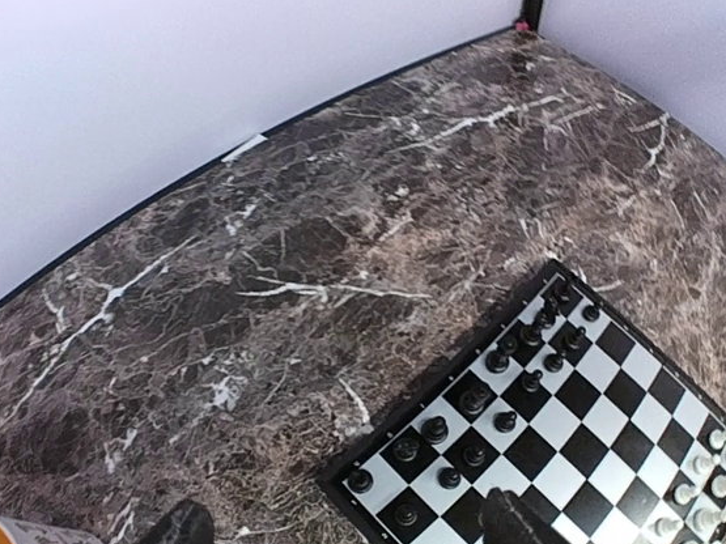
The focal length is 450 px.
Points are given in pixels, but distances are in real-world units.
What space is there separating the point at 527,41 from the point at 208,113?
53.0cm

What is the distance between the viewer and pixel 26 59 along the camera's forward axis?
292 millimetres

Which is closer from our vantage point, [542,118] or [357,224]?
[357,224]

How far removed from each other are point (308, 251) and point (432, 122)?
0.774 ft

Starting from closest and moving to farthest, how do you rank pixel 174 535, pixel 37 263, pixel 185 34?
1. pixel 174 535
2. pixel 185 34
3. pixel 37 263

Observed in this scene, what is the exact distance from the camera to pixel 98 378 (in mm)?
349

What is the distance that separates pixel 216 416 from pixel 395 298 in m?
0.181

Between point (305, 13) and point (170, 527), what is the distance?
53.0cm

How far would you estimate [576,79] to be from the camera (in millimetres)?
591

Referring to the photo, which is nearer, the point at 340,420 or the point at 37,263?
the point at 340,420

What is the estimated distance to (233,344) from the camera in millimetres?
368

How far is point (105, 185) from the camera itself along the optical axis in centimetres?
43.8

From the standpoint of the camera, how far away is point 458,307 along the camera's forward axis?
38.3 centimetres

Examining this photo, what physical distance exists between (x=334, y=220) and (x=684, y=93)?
0.619 m

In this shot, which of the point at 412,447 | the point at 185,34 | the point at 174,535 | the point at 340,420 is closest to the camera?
the point at 174,535

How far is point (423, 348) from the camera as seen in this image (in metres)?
0.364

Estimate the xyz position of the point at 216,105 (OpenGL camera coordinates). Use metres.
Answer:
(-0.167, 0.194, -0.476)

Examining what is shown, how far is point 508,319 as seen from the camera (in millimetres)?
357

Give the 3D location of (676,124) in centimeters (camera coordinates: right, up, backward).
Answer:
(47.5, 22.2, -54.0)

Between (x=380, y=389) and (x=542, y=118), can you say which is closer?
(x=380, y=389)

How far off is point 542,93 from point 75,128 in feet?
1.911

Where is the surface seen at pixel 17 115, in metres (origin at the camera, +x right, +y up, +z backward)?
(-0.323, 0.151, -0.318)

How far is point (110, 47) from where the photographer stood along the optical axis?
345mm
